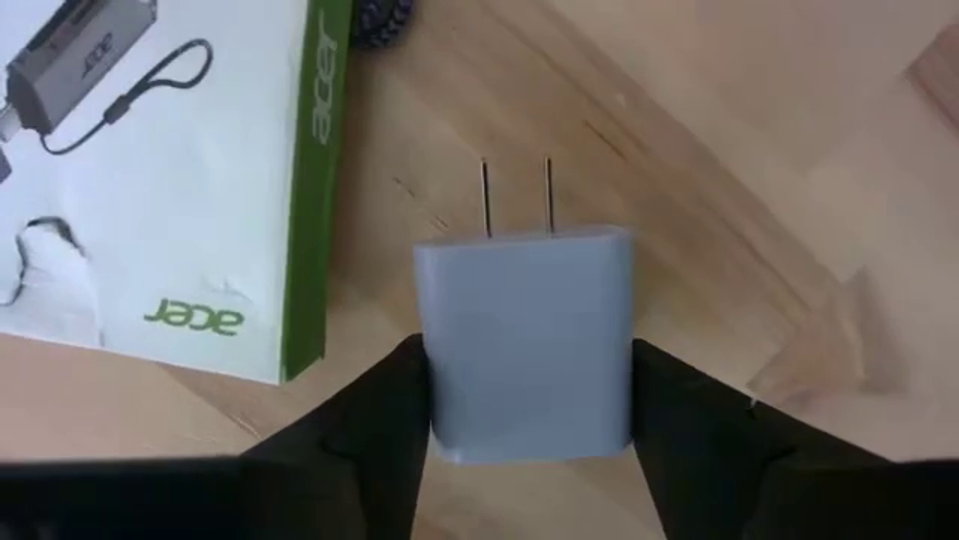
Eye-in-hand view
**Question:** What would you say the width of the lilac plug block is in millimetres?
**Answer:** The span of the lilac plug block from edge to edge is 40 mm.

